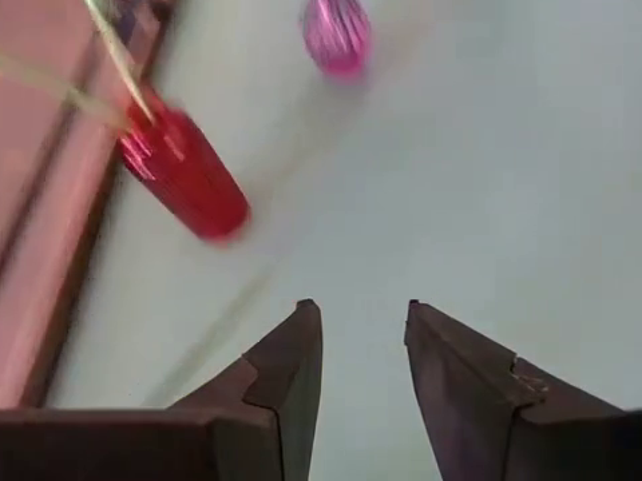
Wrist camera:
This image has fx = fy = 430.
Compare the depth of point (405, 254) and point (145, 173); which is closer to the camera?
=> Point (145, 173)
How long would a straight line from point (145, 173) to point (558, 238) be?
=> 28 centimeters
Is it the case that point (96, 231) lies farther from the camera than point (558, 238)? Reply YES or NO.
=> YES
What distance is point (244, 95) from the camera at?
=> 42 centimeters
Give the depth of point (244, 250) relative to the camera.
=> 35 centimeters
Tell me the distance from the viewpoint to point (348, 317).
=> 31 centimeters
